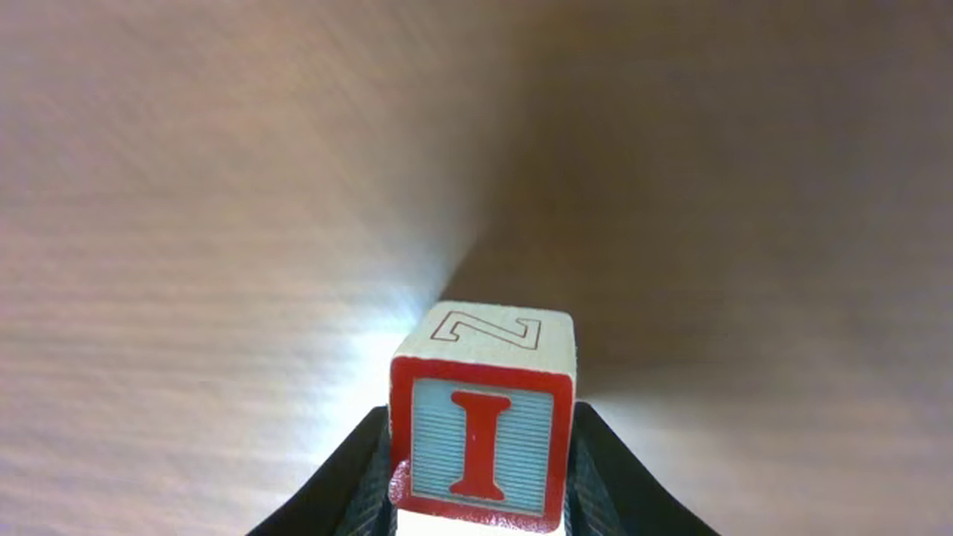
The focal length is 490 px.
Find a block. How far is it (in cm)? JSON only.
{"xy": [484, 359], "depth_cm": 8.0}
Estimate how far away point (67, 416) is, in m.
0.131
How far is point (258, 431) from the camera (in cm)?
12.2
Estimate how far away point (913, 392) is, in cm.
9.3
